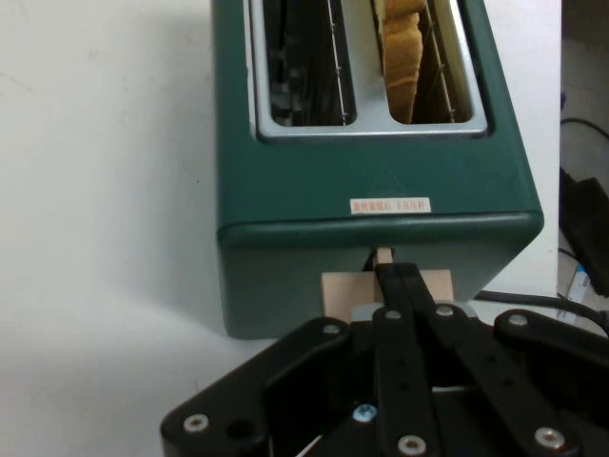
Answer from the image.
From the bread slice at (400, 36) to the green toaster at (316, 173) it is 6.4 cm.
